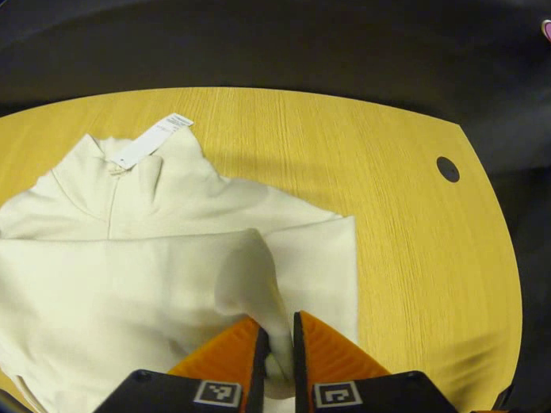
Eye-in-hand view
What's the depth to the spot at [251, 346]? ~0.102 metres
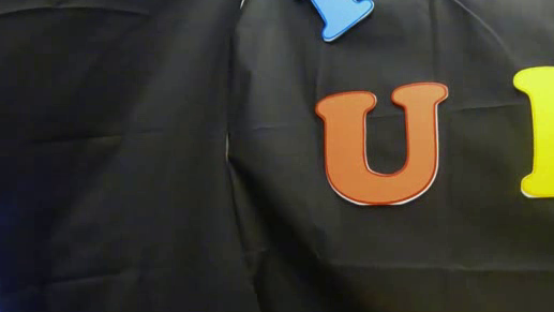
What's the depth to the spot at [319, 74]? ~0.852 metres
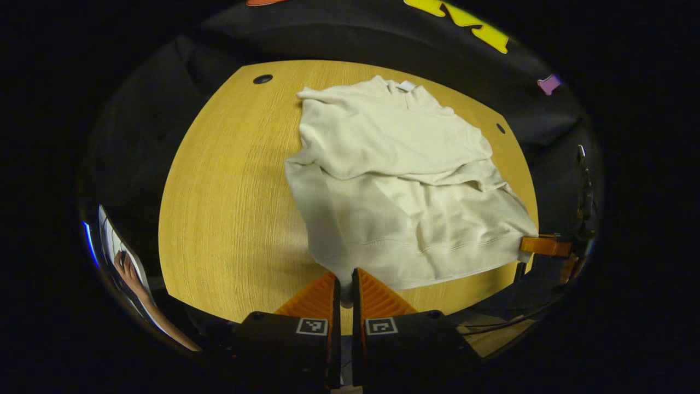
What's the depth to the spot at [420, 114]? ~0.268 metres
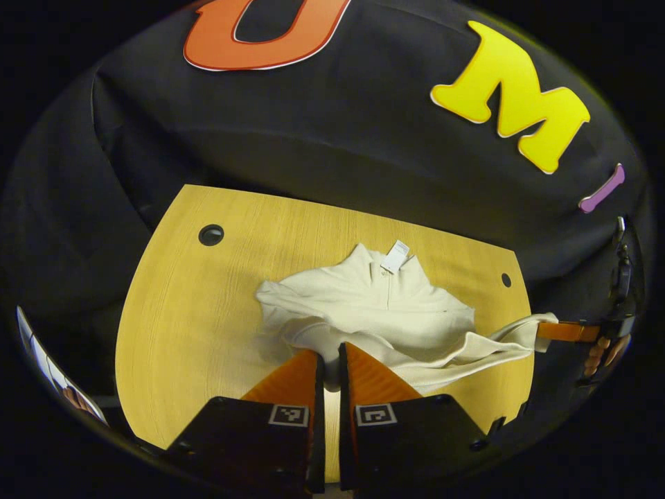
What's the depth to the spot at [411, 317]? ~0.340 metres
